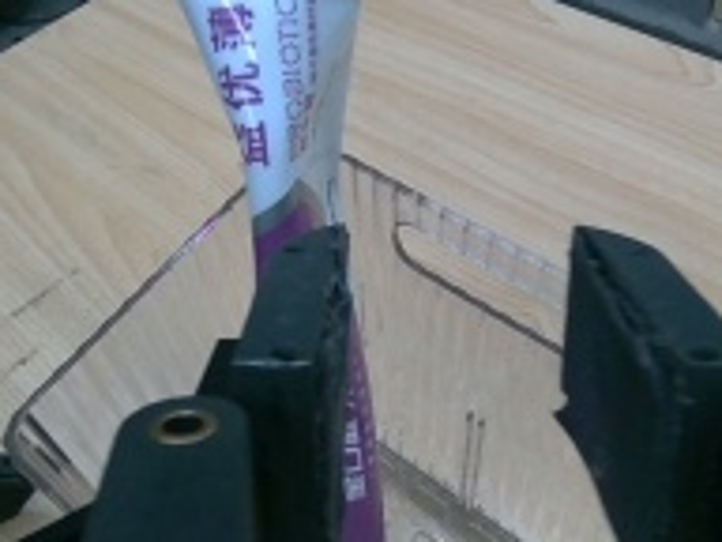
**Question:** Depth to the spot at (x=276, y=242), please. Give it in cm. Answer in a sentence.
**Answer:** The distance from the camera to the spot at (x=276, y=242) is 14.5 centimetres.

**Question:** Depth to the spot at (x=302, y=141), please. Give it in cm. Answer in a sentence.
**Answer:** The distance from the camera to the spot at (x=302, y=141) is 14.9 centimetres.

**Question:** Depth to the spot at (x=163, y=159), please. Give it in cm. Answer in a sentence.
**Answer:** The distance from the camera to the spot at (x=163, y=159) is 36.0 centimetres.

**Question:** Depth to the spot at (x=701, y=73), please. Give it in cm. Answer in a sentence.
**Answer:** The distance from the camera to the spot at (x=701, y=73) is 36.7 centimetres.

